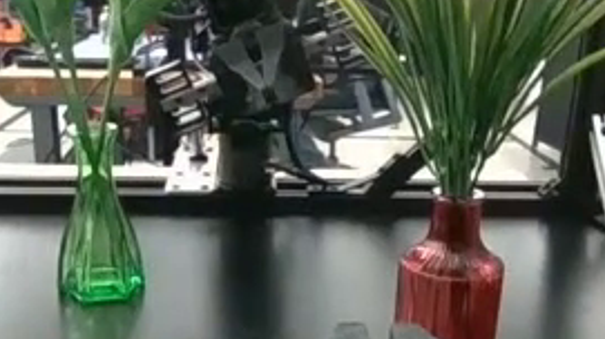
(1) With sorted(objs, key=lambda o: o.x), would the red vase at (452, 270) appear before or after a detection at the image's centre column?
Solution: After
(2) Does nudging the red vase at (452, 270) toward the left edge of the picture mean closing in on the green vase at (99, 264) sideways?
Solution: Yes
